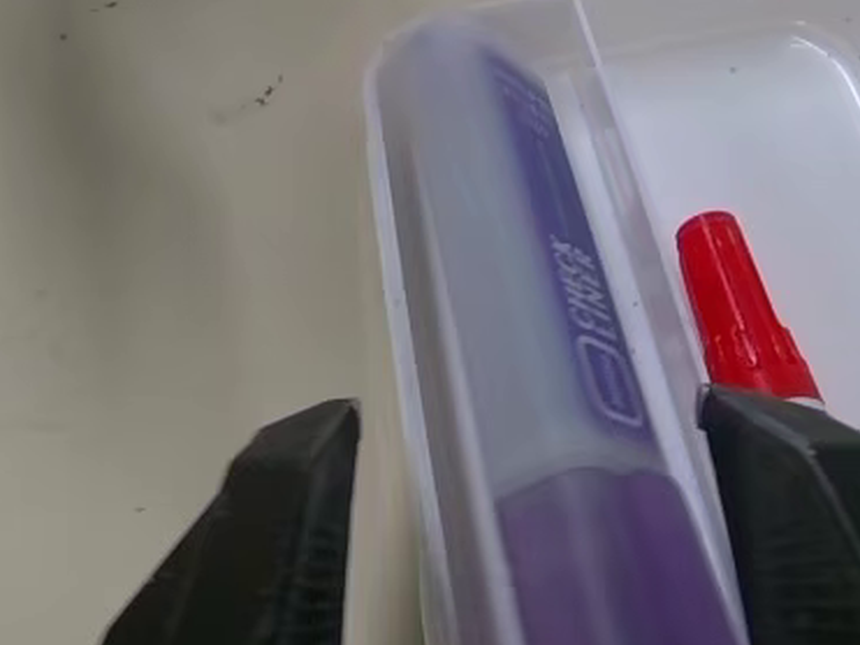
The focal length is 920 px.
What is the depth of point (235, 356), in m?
0.14
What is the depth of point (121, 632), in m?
0.07
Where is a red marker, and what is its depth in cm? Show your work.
Pixel: (738, 309)
Opposite edges: (700, 337), (770, 302)
Apparent size = sqrt((770 - 700)**2 + (337 - 302)**2) = 78 px
True size ~ 1.1 cm
Depth = focal length * true size / apparent size = 920 * 1.1 / 78 = 13.0 cm
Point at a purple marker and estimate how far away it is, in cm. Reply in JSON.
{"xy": [527, 281], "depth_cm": 12.5}
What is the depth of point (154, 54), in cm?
17.5
